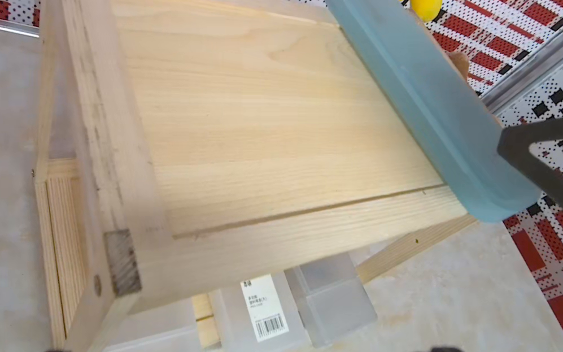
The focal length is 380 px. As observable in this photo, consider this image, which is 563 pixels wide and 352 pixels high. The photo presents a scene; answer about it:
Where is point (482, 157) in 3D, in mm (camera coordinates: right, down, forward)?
(133, -12, 269)

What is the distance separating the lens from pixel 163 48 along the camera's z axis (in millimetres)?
196

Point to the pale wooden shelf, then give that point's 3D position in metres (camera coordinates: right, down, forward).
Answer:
[258,112], at (-0.014, -0.034, 0.209)

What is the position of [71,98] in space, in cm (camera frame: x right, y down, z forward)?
(-8.8, -3.1, 15.1)

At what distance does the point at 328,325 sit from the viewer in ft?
1.210

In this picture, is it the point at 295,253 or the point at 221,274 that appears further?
the point at 295,253

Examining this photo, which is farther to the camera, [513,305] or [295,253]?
[513,305]

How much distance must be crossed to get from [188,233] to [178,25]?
0.404ft

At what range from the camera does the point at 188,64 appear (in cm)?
20.0

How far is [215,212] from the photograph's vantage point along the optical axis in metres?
0.160

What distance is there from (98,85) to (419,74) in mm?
227

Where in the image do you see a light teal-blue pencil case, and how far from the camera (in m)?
(423, 99), 0.278 m

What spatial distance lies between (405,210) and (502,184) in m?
0.086

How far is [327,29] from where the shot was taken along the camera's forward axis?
0.302m

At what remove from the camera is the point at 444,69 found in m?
0.321

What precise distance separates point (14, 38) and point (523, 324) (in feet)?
2.537

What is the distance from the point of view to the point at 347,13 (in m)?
0.306

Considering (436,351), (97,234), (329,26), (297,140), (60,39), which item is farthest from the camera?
(329,26)

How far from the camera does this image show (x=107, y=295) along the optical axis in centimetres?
11.9
